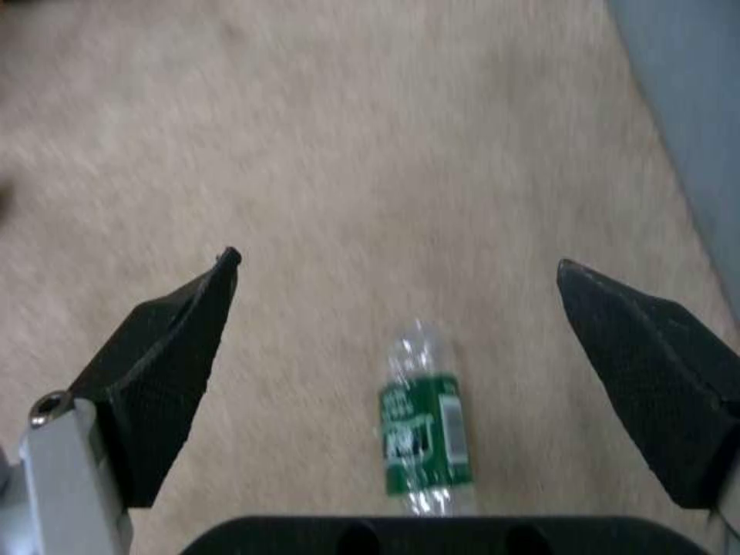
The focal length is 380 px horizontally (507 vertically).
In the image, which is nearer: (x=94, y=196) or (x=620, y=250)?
(x=620, y=250)

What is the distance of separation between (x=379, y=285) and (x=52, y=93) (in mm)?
525

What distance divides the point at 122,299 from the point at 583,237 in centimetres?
42.3

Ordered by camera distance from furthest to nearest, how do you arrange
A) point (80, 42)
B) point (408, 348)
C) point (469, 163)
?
point (80, 42) > point (469, 163) > point (408, 348)

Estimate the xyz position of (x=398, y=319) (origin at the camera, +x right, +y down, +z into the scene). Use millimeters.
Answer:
(23, 24, 312)

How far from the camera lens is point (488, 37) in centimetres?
44.9

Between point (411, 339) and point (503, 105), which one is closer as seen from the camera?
point (411, 339)

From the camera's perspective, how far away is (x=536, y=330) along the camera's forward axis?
29.3 cm

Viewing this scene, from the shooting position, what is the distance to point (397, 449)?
224mm

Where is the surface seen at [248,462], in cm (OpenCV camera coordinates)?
(-9.1, 10.1, 27.8)

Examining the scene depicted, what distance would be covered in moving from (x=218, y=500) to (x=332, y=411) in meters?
0.093

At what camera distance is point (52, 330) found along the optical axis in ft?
1.154

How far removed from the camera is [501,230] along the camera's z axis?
335 mm

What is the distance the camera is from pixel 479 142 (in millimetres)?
380

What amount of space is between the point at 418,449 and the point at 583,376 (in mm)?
141

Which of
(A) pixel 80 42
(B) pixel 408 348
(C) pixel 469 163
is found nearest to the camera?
(B) pixel 408 348

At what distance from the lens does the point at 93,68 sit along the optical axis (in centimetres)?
52.9

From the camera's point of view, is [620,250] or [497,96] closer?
[620,250]

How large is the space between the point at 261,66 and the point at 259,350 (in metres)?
0.303

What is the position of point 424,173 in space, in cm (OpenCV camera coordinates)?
(5.2, -7.9, 37.2)

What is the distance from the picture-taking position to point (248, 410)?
0.966 ft

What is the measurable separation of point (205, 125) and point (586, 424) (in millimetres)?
449

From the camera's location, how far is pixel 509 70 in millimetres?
420
